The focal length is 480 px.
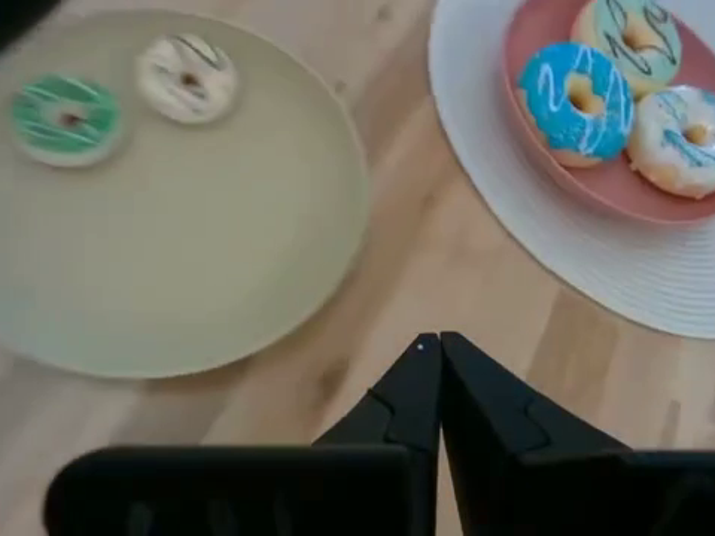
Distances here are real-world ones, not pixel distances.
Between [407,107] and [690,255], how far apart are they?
0.718 feet

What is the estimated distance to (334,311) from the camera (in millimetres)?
255

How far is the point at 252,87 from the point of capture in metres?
0.280

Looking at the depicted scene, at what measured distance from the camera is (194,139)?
0.268m

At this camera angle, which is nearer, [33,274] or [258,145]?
[33,274]

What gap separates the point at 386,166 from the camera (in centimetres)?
29.3

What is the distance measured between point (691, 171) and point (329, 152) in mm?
232

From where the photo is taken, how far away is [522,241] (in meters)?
0.291

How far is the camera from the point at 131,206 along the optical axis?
0.818 ft

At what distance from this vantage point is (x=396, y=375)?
81 mm

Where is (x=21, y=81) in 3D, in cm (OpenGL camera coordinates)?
(-16.3, 9.1, -24.8)

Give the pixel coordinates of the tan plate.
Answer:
(142,237)

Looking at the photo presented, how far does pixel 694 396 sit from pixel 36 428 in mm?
349

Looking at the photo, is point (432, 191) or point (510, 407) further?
point (432, 191)

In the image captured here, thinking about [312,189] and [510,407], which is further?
[312,189]

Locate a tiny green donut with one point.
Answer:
(64,115)

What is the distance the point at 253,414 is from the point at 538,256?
0.187 m

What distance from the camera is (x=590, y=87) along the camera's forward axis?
0.980ft

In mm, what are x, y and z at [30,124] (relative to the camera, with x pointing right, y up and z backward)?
(-152, 67, -239)
